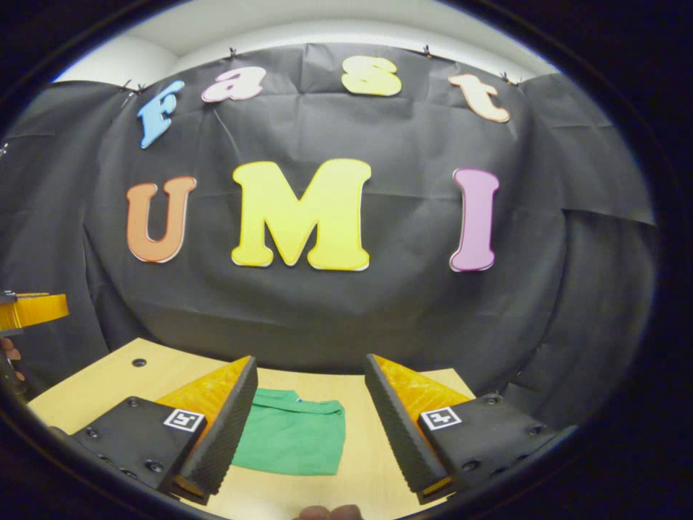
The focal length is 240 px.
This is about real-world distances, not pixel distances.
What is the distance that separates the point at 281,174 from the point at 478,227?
55.6cm

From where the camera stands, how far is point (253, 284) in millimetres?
550

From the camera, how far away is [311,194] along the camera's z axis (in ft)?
1.813

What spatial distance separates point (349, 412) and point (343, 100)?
96.6 cm

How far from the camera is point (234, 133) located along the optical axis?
1.731 ft

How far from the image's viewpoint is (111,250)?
1.610ft

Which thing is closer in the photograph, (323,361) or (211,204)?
(211,204)

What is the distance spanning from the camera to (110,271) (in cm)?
49.4

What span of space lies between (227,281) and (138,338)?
0.505 meters

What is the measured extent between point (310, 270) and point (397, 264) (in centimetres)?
21.5

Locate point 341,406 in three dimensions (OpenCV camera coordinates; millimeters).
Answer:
(5, 394, 448)

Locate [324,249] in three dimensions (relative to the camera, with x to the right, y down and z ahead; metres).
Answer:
(-0.053, -0.029, 0.558)

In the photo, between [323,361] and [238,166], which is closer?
[238,166]

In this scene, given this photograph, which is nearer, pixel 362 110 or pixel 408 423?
pixel 408 423

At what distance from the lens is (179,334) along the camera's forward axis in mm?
548

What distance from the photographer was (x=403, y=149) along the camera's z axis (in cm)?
56.8

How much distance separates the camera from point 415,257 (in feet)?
1.860

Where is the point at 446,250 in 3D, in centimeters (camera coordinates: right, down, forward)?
(26.4, -2.8, 56.8)

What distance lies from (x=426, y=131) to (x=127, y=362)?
4.000 ft

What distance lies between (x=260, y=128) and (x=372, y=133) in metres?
0.317

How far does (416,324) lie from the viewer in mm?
590
